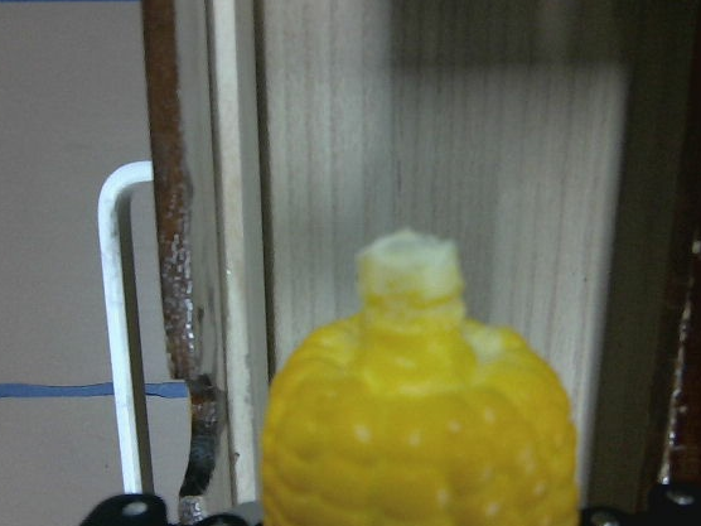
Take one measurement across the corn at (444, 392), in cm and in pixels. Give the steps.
Real span ≈ 5.7 cm
Edge pixels: (270, 392), (565, 392)
Apparent span = 565 - 270 = 295 px
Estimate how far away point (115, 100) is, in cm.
34.7
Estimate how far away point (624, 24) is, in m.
0.218
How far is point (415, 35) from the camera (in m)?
0.219
